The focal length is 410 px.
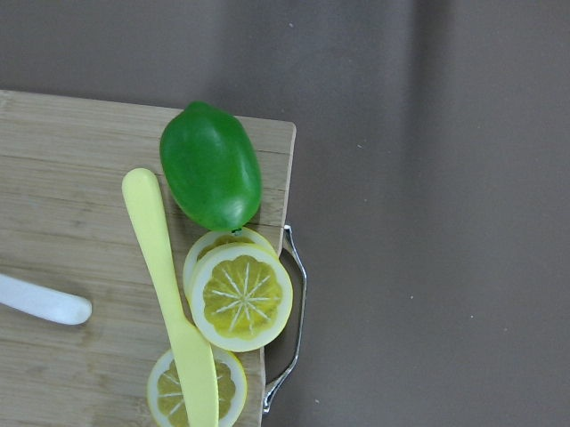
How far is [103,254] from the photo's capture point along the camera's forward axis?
0.820 ft

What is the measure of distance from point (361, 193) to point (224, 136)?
0.325 feet

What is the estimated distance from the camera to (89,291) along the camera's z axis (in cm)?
24.9

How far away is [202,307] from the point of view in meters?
0.230

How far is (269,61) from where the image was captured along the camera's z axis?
269 millimetres

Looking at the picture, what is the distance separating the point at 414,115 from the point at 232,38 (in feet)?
0.423

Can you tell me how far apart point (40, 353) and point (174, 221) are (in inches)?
4.48

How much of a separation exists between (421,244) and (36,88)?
27.0cm

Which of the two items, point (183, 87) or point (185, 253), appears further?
point (183, 87)

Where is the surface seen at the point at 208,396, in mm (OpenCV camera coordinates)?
(-44, 105, 235)

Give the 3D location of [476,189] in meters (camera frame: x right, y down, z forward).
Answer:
(0.121, -0.015, 0.262)

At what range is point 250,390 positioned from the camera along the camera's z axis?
0.797 feet

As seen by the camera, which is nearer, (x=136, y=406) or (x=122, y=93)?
(x=136, y=406)

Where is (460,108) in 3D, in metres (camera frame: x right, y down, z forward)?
(0.112, -0.067, 0.265)

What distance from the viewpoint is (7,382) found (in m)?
0.247

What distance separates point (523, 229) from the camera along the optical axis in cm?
26.1

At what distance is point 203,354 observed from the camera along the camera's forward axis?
23.6cm

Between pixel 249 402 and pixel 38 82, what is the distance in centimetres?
24.5

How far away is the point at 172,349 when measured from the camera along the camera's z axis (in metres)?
0.238

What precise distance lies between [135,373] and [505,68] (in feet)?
0.980
